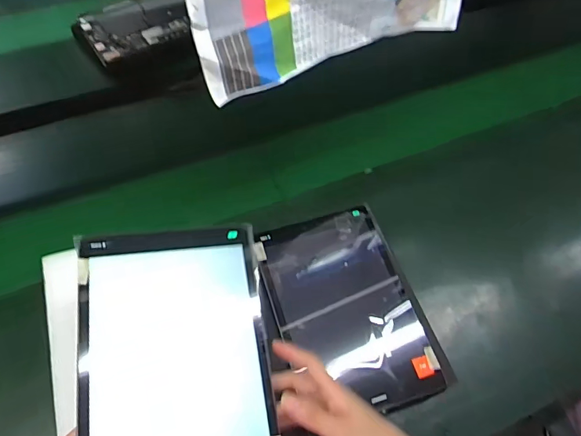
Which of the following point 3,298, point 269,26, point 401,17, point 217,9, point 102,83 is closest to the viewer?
point 217,9

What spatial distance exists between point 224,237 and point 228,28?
0.200m

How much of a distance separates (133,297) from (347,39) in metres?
0.342

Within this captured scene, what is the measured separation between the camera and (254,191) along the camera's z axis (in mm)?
713

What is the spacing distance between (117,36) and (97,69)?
0.260 feet

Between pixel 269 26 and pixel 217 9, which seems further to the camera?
pixel 269 26

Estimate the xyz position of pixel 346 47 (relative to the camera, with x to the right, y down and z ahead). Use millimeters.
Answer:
(60, -184, 471)

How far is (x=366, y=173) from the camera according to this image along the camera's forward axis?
2.294 ft

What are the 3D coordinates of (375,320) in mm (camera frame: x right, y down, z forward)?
(101, 123, 522)

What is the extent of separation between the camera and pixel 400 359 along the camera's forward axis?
49.2 centimetres

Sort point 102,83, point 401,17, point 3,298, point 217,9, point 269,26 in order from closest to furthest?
point 217,9, point 269,26, point 401,17, point 3,298, point 102,83

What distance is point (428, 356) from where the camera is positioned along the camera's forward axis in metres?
0.493

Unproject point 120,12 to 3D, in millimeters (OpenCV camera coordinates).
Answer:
(-348, -420, 894)

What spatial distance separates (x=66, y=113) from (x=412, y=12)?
70.3 centimetres

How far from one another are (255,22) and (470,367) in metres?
0.458

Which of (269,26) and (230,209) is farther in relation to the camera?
(230,209)

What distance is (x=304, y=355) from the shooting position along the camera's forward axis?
1.324 feet

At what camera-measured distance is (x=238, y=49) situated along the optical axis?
392 mm

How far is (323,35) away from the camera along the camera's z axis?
0.446 metres

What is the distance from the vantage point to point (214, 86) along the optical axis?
401mm

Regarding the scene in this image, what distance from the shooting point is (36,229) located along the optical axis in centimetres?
69.6

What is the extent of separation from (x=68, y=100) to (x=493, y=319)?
33.00 inches

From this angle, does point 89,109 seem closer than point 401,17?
No
